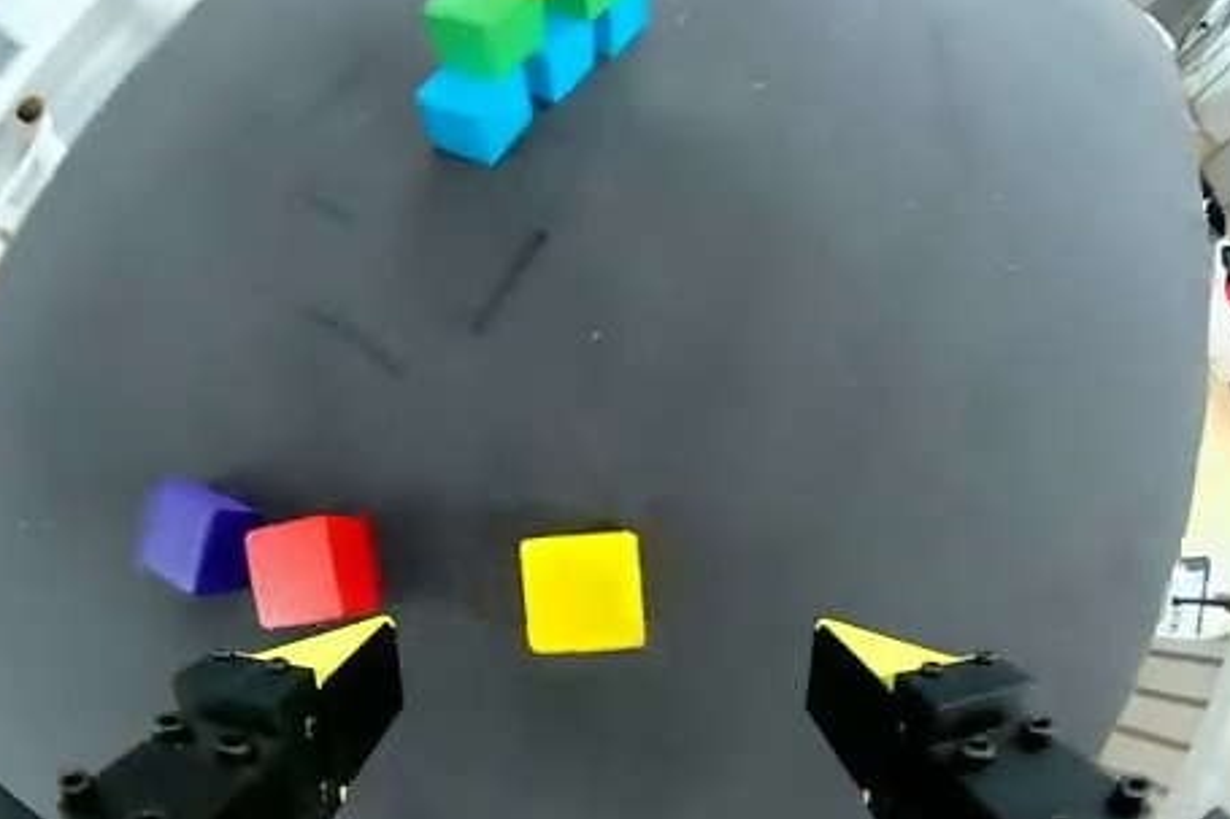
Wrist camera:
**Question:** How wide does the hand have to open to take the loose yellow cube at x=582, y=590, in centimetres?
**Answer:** The breadth of the loose yellow cube at x=582, y=590 is about 3.0 cm.

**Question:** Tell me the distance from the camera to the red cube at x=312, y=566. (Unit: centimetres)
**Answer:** The depth at the red cube at x=312, y=566 is 14.2 cm.

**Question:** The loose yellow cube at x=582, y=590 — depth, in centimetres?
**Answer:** The loose yellow cube at x=582, y=590 is at a depth of 14.0 cm.

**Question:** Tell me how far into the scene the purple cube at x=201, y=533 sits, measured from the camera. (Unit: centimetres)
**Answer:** Measured from the camera, the purple cube at x=201, y=533 is 14.3 cm away.

